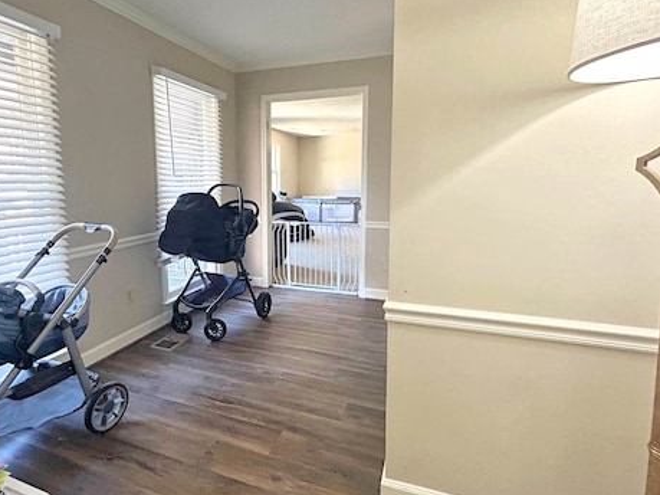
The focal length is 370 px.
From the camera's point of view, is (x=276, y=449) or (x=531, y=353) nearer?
(x=531, y=353)

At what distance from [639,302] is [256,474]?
1.60m

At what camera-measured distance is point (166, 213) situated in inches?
127

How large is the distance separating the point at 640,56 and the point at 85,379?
2.51 metres

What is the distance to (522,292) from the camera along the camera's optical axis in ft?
4.33

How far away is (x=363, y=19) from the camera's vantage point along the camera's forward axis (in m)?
2.99

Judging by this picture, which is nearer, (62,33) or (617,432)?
(617,432)

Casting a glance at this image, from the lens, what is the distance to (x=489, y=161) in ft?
4.18

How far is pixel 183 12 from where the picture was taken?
106 inches

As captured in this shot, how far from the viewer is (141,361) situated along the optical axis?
262 centimetres

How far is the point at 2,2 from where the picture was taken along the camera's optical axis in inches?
69.3

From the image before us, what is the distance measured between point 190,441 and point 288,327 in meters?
1.54

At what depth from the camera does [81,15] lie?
2.21 m

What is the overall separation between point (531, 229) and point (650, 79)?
1.66 ft

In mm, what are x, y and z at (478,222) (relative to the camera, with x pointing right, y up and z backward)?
(493, 93, -1318)

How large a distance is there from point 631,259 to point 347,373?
181cm

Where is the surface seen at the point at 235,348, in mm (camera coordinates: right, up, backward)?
(-768, -788, -2905)

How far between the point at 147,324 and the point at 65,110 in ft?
5.90

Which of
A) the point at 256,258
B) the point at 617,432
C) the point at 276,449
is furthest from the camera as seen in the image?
the point at 256,258

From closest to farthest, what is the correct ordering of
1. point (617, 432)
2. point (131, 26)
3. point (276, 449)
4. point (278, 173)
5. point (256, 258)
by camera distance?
point (617, 432) → point (276, 449) → point (131, 26) → point (256, 258) → point (278, 173)

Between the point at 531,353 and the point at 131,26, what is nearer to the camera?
the point at 531,353

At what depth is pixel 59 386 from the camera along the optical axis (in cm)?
210

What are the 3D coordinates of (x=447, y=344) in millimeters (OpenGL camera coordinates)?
(414, -344, -1423)
